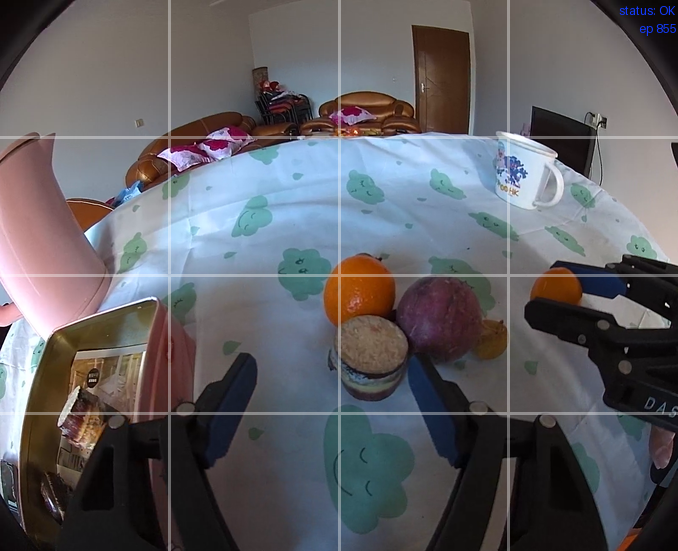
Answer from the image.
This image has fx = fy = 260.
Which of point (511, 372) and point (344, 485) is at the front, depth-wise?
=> Point (344, 485)
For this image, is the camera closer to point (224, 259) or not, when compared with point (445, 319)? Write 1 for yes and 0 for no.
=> 0
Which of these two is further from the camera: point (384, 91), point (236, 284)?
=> Point (384, 91)
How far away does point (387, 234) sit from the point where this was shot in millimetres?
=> 240 millimeters
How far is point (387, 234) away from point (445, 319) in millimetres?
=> 142 millimeters
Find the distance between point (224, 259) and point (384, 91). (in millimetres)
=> 4179 millimeters
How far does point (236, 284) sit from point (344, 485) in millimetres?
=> 171 millimeters
